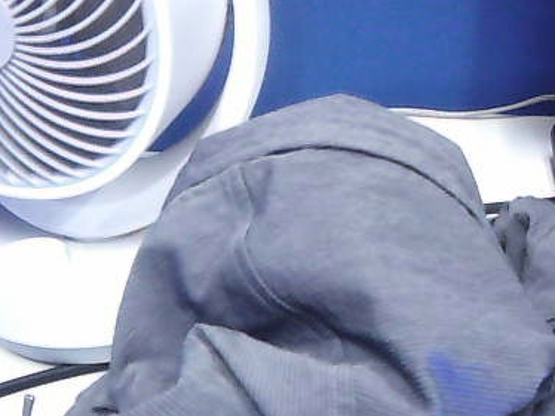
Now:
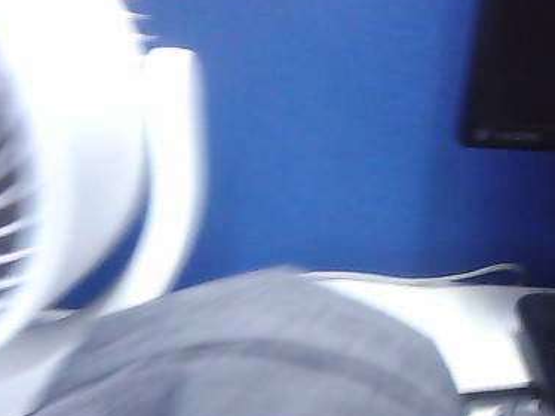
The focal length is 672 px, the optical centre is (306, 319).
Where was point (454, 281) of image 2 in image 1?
[498, 113]
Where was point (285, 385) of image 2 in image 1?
[342, 170]
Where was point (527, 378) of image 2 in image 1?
[554, 192]
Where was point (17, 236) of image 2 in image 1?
[135, 77]
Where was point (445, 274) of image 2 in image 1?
[490, 106]
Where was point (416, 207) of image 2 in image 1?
[465, 42]
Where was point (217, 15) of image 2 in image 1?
out of view
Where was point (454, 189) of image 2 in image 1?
[501, 23]
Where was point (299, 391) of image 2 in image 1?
[351, 173]
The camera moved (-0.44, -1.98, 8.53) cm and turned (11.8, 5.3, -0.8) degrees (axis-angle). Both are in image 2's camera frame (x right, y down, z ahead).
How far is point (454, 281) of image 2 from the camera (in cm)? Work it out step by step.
Same point in image 1: (498, 113)
Lens distortion: small
With the camera's turn undone = (498, 113) rotated by (-11.8, -5.3, 0.8) degrees = (428, 262)
Parallax in x = 428 - 454 = -26 px
Pixels from centre = 428 - 306 = 122 px
Depth = (focal length * move right - pixels from centre * move ahead) / parallax = (672 * (-0.44) - 122 * 8.53) / (-26) = (-295.68 - 1040.66) / (-26) = -1336.34 / (-26) = 51.4 cm
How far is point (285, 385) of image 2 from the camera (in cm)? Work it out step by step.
Same point in image 1: (342, 170)
Lens distortion: small
With the camera's turn undone = (342, 170) rotated by (-11.8, -5.3, 0.8) degrees = (281, 311)
Parallax in y = 311 - 385 = -74 px
Pixels from centre = 311 - 319 = -8 px
Depth = (focal length * move down - pixels from centre * move ahead) / parallax = (672 * (-1.98) - (-8) * 8.53) / (-74) = (-1330.56 - (-68.24)) / (-74) = -1262.32 / (-74) = 17.1 cm
